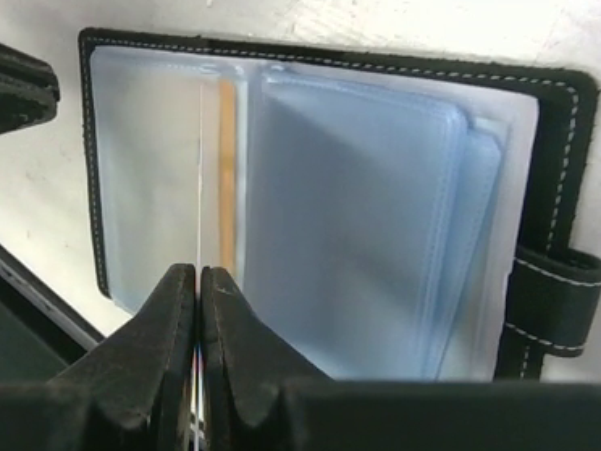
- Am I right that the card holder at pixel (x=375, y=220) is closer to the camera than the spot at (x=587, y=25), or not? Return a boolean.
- false
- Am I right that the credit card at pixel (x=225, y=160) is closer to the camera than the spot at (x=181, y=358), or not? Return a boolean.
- false
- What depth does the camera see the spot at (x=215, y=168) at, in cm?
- I'd estimate 19 cm.
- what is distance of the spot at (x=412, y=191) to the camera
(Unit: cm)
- 16 cm from the camera.
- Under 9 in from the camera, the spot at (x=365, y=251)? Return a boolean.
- true
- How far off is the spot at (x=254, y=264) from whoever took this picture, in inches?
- I'd estimate 8 in.
